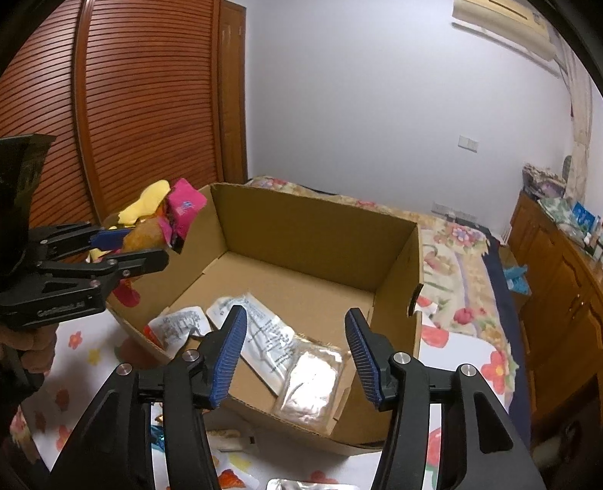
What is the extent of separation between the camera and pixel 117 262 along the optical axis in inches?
4.70

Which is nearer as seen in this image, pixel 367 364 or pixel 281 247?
pixel 367 364

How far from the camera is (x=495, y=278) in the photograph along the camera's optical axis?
28.00 inches

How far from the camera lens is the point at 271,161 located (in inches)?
80.12

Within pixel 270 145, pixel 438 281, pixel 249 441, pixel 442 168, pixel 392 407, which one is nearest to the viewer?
pixel 392 407

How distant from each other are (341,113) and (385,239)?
64.39 inches

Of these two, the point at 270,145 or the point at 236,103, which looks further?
the point at 270,145

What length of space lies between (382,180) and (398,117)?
520 millimetres

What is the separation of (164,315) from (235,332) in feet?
0.78

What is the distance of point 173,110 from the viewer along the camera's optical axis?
74.5 cm

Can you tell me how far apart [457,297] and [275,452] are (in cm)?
71.8

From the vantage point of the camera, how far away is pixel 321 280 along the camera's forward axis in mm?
333

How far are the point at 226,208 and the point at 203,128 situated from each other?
32.89 inches

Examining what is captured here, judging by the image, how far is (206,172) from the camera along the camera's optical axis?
1038 mm

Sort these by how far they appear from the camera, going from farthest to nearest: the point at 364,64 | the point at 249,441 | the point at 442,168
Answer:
the point at 442,168 > the point at 364,64 > the point at 249,441

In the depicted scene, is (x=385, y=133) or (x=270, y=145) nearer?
(x=385, y=133)

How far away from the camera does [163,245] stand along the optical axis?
0.16m

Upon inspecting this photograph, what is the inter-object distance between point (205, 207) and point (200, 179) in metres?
0.80

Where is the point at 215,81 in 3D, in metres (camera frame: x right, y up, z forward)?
(-0.398, 0.775, 0.858)

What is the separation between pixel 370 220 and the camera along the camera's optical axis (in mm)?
262

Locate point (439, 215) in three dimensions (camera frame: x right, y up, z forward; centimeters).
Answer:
(110.2, 24.1, 164.3)

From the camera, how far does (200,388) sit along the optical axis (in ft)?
0.20

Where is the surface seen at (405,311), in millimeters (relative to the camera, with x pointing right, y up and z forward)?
(80, -51, 163)
